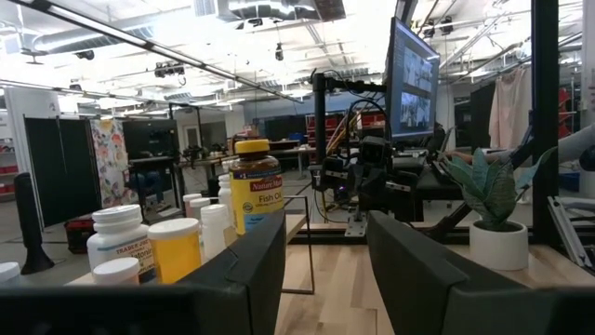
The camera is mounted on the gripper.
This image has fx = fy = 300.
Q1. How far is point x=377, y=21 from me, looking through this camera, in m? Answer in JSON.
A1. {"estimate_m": 4.173}

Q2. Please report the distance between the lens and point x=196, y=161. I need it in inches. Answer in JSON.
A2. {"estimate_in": 175.9}

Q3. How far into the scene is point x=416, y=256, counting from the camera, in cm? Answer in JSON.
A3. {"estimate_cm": 7.0}

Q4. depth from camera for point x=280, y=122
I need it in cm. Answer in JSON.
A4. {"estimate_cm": 502.4}

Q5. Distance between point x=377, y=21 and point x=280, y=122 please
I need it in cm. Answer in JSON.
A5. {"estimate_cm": 208.3}

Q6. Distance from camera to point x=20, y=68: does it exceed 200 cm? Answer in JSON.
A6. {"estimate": true}

